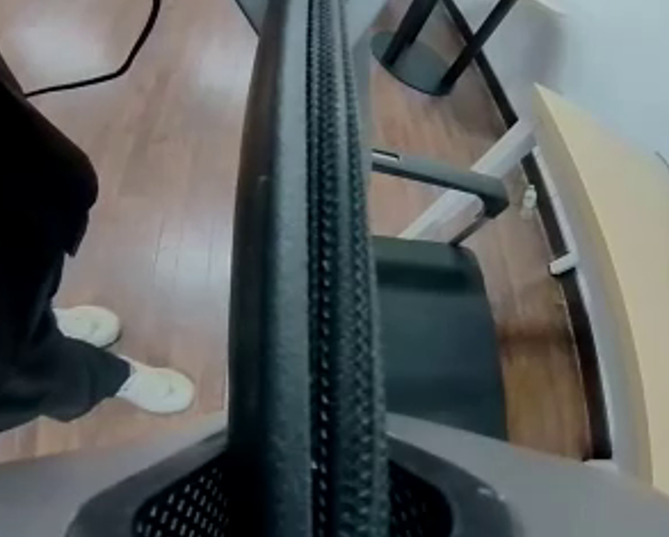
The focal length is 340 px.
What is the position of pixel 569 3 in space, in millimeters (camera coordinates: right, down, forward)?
(1347, -1416, 1408)

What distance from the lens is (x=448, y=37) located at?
85.39 inches

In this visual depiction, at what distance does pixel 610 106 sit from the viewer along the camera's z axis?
131.6cm

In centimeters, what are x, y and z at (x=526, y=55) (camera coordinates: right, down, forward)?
(120.4, -126.4, 176.0)

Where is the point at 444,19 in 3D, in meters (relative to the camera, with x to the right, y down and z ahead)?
(0.909, -1.937, 2.288)

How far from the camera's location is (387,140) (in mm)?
1504

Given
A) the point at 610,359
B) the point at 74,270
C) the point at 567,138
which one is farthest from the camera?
the point at 74,270

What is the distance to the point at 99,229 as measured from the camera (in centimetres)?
93.0

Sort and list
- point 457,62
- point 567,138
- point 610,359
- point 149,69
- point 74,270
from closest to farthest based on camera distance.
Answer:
1. point 610,359
2. point 567,138
3. point 74,270
4. point 149,69
5. point 457,62

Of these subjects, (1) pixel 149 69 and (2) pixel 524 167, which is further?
(2) pixel 524 167

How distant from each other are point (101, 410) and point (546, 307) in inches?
69.63

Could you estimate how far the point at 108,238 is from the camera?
3.061 feet

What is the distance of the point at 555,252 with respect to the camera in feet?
5.361

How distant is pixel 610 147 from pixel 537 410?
3.506 feet

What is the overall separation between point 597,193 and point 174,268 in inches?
42.01

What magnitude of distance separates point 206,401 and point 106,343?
12.66 inches

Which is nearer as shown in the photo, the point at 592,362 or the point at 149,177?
the point at 149,177

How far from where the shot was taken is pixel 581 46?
1408 millimetres

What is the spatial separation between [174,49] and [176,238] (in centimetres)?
96.0

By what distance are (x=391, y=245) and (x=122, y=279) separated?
77.6 cm

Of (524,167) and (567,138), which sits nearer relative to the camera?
(567,138)

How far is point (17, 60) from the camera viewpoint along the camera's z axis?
98.4cm

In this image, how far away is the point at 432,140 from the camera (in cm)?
162.0
